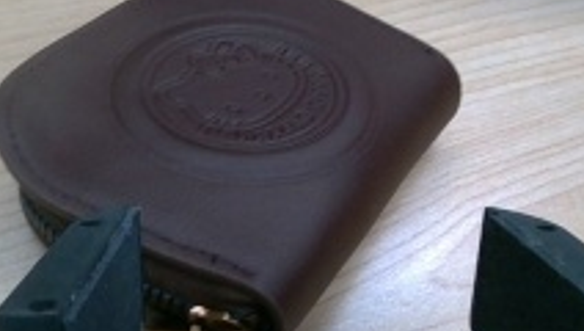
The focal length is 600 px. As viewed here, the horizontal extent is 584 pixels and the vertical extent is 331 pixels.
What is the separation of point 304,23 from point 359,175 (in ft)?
0.178

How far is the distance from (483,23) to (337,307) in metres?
0.138

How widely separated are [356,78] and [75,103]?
6.7 cm

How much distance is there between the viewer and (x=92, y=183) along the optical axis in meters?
0.115

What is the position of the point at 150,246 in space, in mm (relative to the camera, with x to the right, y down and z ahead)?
(-26, 15, 108)

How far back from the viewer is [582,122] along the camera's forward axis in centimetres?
19.9

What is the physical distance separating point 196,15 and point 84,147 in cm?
5.5

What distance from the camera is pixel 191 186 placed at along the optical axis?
11.9cm

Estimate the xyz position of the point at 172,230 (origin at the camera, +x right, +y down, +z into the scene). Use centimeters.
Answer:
(-2.3, 1.2, 11.1)

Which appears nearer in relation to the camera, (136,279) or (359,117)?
(136,279)

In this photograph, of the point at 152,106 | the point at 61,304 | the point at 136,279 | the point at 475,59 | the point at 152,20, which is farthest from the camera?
the point at 475,59

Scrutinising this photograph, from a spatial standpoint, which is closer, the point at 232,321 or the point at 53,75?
the point at 232,321

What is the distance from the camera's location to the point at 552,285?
3.16 inches

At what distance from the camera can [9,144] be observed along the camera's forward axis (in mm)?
118

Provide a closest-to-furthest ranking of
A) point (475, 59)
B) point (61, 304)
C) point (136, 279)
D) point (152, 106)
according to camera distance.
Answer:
point (61, 304), point (136, 279), point (152, 106), point (475, 59)

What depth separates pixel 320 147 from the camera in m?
0.131

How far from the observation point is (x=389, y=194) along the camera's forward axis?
13.8 cm

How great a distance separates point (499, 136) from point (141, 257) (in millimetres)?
124

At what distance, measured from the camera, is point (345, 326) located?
138mm

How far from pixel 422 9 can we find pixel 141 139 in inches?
5.66

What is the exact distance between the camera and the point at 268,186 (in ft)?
0.399

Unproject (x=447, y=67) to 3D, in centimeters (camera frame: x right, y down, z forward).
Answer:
(4.1, -2.6, 16.4)

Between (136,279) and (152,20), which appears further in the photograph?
(152,20)
